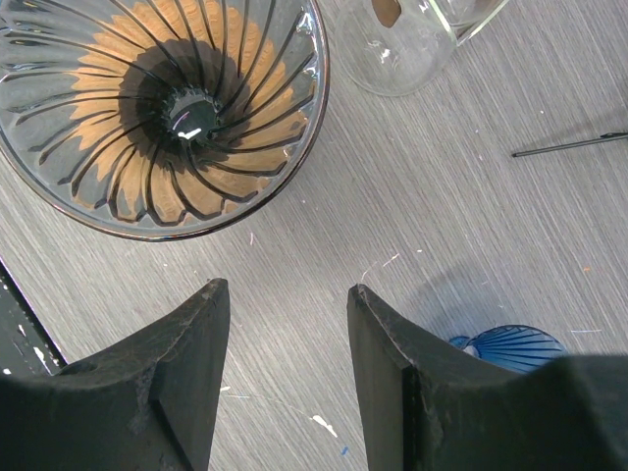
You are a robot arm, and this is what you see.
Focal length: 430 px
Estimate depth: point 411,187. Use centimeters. 34.9
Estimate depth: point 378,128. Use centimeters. 34.2
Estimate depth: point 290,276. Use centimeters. 34.2
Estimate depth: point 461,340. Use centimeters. 35.7
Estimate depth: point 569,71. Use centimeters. 35.8
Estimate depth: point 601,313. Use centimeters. 37.6
